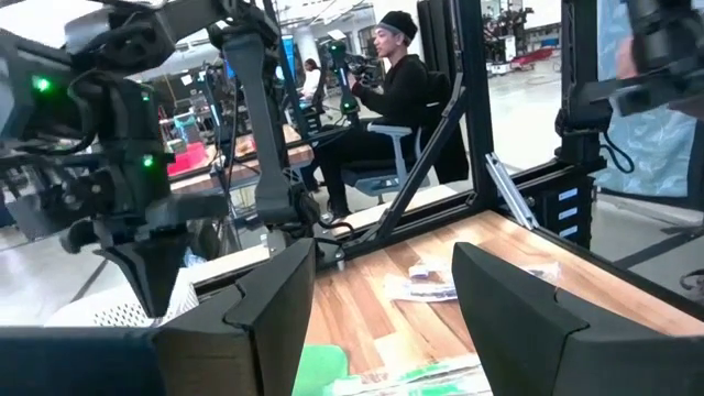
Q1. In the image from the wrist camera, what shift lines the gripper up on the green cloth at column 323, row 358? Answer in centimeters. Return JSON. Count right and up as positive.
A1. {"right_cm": -5, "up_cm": -27}

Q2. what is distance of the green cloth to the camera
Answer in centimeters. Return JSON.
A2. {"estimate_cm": 43}

